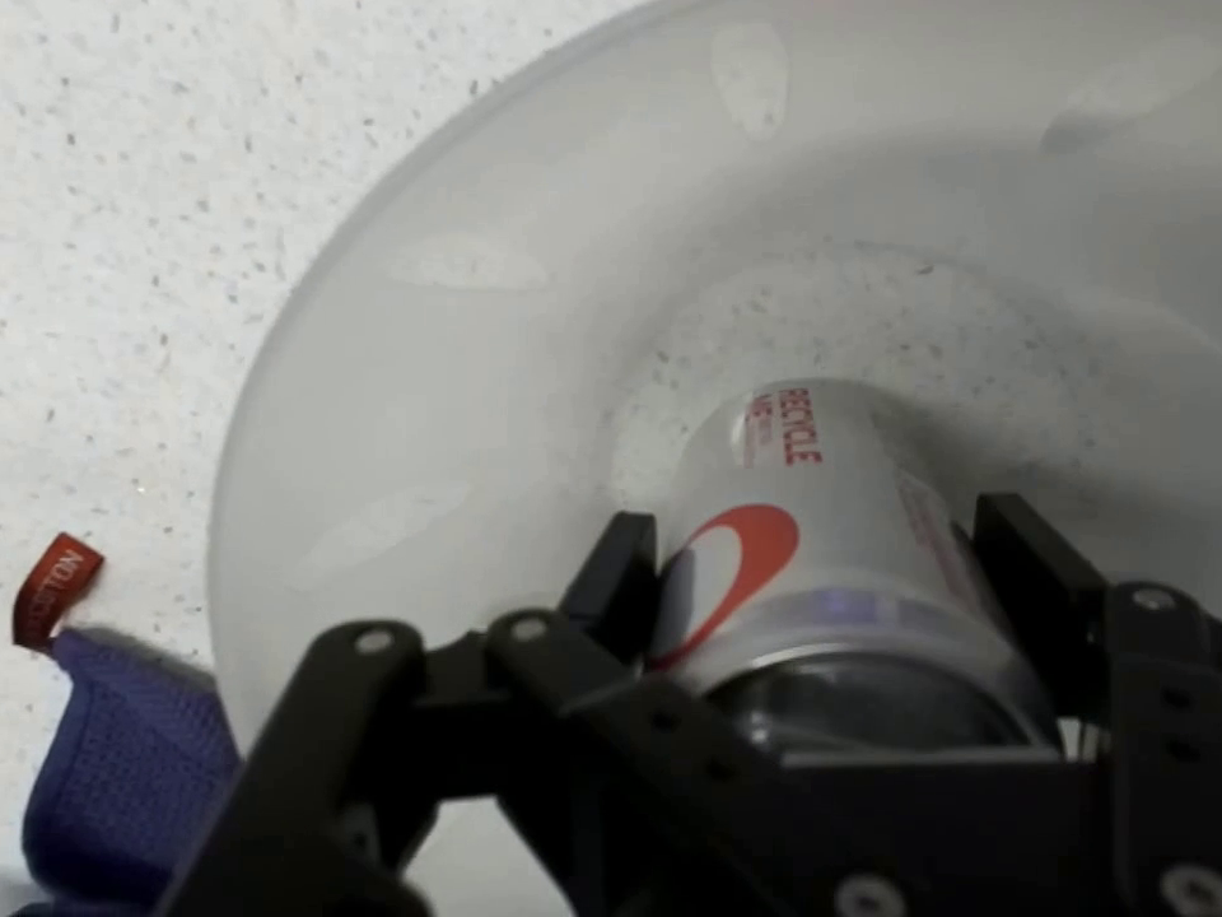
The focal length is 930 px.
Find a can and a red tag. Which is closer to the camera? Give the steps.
Can: pixel (835, 562), depth: about 12.7 cm
Red tag: pixel (59, 590), depth: about 24.1 cm
Depths: 12.7 < 24.1
Closer to the camera: can
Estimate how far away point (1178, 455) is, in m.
0.198
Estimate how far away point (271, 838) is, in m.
0.086
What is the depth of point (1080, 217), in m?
0.183
